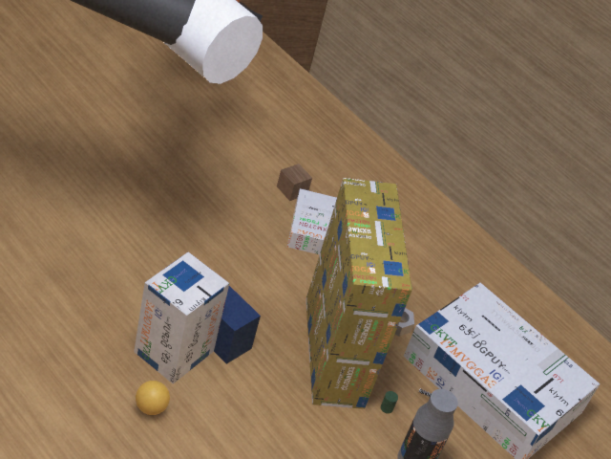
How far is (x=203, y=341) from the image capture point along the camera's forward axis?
131.7 cm

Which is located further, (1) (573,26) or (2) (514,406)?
(1) (573,26)

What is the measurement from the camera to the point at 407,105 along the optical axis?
3.085m

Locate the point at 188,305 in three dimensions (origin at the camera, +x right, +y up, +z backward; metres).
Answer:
(-0.125, -0.081, -1.242)

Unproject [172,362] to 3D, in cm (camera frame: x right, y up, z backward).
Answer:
(-14.9, -14.9, -129.6)

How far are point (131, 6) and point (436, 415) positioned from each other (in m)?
0.526

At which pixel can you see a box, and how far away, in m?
(500, 371), 1.350 m

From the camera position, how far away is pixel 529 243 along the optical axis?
2.800 metres

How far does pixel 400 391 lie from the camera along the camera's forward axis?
4.517 ft

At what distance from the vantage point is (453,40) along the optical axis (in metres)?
3.347

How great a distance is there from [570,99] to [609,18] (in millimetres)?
499

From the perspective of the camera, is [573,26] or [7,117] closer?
[7,117]

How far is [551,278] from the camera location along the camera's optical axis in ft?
8.951

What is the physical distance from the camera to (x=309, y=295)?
1426mm

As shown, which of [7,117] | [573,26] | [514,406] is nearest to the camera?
[514,406]

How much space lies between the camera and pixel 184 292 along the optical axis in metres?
1.254

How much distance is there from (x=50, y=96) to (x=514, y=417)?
30.64 inches

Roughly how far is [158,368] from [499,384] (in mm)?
393
